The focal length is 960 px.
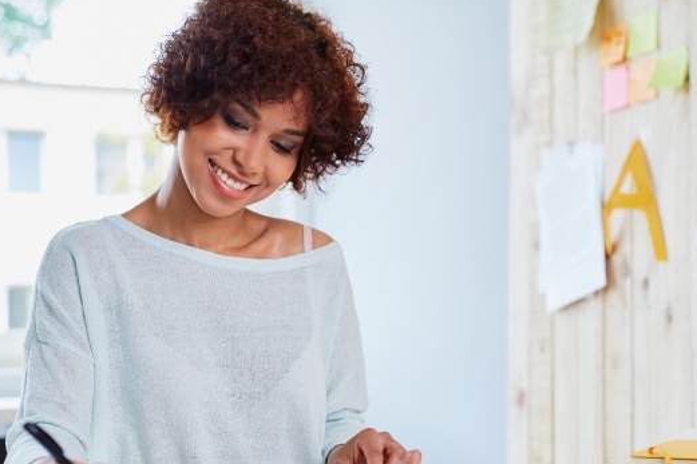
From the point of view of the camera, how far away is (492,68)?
2420 millimetres

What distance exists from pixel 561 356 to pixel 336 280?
0.73 m

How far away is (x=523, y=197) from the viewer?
2139mm

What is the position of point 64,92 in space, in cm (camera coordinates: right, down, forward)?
(-76, -37, 255)

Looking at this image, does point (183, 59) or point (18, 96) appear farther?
point (18, 96)

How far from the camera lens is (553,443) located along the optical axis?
79.9 inches

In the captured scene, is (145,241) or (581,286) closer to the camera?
(145,241)

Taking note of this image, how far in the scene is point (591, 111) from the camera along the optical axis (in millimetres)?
1937

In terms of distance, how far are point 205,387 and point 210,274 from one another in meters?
0.17

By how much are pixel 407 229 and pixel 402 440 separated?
1.86 ft

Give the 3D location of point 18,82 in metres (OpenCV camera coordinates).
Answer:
(-0.87, -0.39, 2.51)

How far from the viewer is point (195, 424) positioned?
1.29m

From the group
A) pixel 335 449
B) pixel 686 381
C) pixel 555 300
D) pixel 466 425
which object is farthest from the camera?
pixel 466 425

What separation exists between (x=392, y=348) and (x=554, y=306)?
2.19ft

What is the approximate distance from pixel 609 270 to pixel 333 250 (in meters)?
0.67

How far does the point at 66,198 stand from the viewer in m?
2.55

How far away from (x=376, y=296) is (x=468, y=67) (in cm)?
67

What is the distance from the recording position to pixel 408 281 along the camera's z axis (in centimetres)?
255

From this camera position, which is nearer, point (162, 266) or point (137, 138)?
point (162, 266)

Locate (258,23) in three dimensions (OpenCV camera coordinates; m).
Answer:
(-0.12, -0.29, 1.32)

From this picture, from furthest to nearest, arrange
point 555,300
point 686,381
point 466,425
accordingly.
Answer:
point 466,425
point 555,300
point 686,381

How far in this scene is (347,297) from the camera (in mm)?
1480

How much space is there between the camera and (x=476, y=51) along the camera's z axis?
244cm
